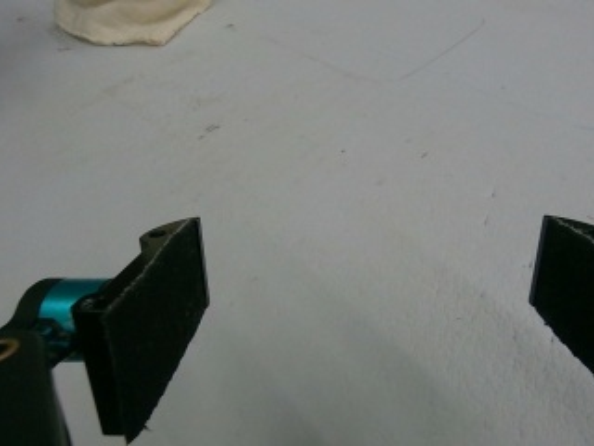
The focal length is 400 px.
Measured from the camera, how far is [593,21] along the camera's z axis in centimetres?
29.5

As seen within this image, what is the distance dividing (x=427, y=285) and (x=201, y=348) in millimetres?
92

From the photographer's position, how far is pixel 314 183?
20.8 cm

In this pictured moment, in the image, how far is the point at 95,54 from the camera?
0.33m

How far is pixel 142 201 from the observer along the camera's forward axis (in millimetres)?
213

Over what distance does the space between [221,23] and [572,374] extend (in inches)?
13.81

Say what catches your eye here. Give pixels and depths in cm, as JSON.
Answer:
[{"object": "cloth", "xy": [129, 19], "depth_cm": 33.8}]

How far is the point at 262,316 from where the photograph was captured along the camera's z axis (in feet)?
0.53

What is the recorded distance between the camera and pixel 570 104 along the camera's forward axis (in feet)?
0.75

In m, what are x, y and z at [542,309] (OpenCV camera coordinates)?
(0.059, 0.021, 0.092)

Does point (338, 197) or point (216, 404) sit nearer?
point (216, 404)

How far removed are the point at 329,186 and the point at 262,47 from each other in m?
0.17

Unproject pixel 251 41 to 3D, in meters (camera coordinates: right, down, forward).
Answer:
(-0.036, -0.144, 0.322)

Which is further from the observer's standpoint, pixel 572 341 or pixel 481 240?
pixel 481 240

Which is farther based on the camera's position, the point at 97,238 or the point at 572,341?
the point at 97,238

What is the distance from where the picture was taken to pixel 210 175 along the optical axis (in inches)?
8.70

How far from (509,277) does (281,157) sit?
0.13 metres

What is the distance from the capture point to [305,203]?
0.655ft
